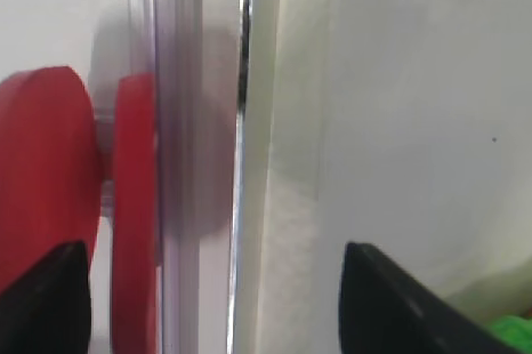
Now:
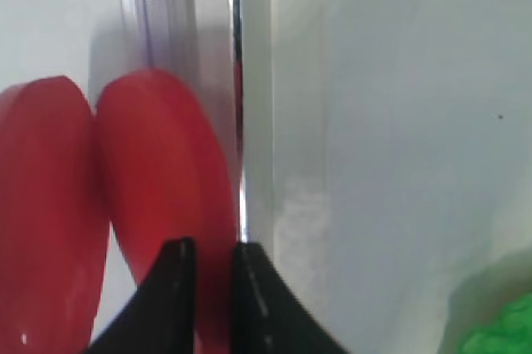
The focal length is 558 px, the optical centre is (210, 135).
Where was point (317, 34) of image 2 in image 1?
[322, 43]
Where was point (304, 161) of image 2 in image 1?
[299, 168]
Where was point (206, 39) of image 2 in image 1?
[211, 39]
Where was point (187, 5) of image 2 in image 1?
[195, 4]
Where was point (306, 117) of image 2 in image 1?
[304, 124]
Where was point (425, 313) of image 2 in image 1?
hidden
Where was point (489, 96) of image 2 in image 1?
[484, 116]
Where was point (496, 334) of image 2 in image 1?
hidden
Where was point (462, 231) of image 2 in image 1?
[449, 247]
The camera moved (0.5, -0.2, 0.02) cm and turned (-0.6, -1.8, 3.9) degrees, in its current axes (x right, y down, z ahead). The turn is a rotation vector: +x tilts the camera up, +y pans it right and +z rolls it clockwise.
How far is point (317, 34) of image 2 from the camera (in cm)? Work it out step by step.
Same point in image 1: (322, 43)
Lens distortion: small
With the camera's turn undone = (322, 43) rotated by (0.6, 1.8, -3.9) degrees = (334, 28)
Disparity in x = 334 − 317 = 17 px
Pixels from centre = 334 − 210 = 124 px
Depth = (focal length × move right − pixels from centre × move ahead) / disparity = (558 × 0.5 − 124 × 0.02) / 17 = (279 − 2.48) / 17 = 276.52 / 17 = 16.3 cm
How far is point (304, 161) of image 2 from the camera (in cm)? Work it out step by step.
Same point in image 1: (299, 168)
Lens distortion: small
With the camera's turn undone = (299, 168) rotated by (0.6, 1.8, -3.9) degrees = (319, 156)
Disparity in x = 319 − 304 = 15 px
Pixels from centre = 319 − 210 = 109 px
Depth = (focal length × move right − pixels from centre × move ahead) / disparity = (558 × 0.5 − 109 × 0.02) / 15 = (279 − 2.18) / 15 = 276.82 / 15 = 18.5 cm
